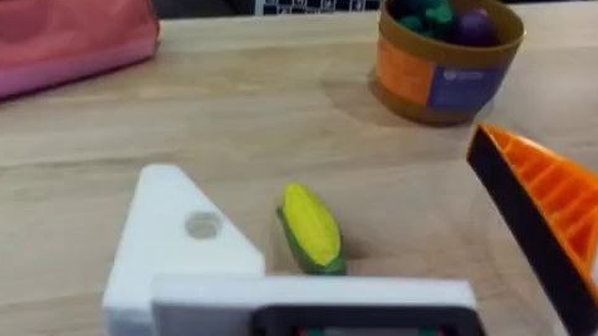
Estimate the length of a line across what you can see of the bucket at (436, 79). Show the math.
Real size ≈ 12.2 cm
Opposite edges: (378, 47), (508, 65)
Size in the image = √((508 − 378)² + (65 − 47)²) = 131 px
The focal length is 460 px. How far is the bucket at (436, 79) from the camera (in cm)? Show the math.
Depth = focal length × real size / size in the image = 460 × 12.2 / 131 = 42.8 cm
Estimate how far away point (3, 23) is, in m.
0.473
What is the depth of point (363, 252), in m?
0.356
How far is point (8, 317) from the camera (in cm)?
30.5
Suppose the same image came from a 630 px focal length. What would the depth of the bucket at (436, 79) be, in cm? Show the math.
Depth = focal length × real size / size in the image = 630 × 12.2 / 131 = 58.7 cm
